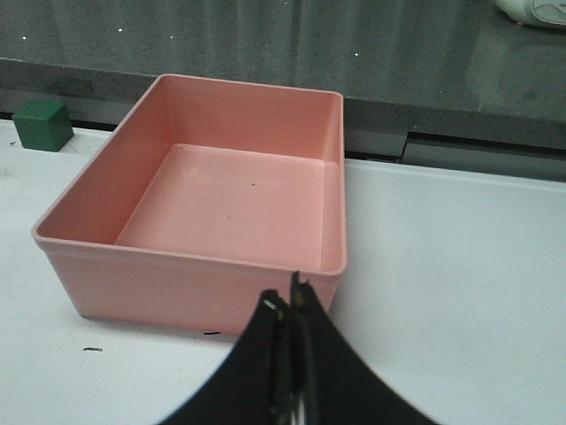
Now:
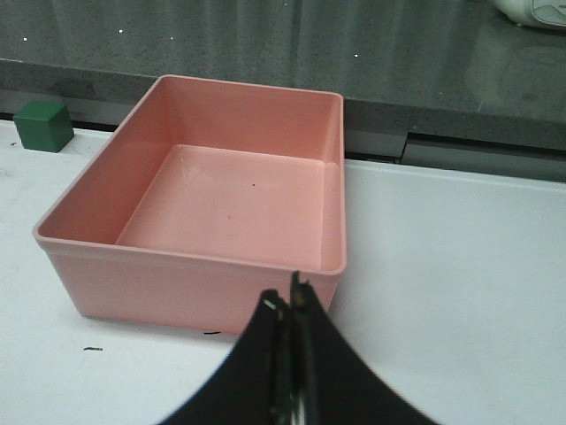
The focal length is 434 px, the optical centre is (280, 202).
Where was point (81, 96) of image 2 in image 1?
[81, 95]
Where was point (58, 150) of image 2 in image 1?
[58, 150]
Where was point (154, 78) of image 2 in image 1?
[153, 77]
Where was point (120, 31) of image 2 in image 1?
[120, 30]
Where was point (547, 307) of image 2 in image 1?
[548, 307]
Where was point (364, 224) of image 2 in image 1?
[365, 224]
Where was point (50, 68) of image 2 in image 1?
[49, 67]
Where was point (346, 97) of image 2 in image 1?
[346, 96]
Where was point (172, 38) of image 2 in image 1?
[171, 37]
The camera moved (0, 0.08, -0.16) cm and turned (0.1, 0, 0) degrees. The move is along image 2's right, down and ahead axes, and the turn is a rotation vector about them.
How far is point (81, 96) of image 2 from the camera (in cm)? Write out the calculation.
Match in image 1: (81, 95)
Lens distortion: small
Corrected for the turn = (81, 95) rotated by (-0.1, 0, 0) degrees = (81, 96)
Parallax in x = 81 − 81 = 0 px, too small to triangulate
Depth ≈ 61.8 cm
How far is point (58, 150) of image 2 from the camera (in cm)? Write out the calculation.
Match in image 1: (58, 150)
Lens distortion: small
Corrected for the turn = (58, 150) rotated by (-0.1, 0, 0) degrees = (58, 151)
Parallax in y = 151 − 150 = 1 px, too small to triangulate
Depth ≈ 59.8 cm
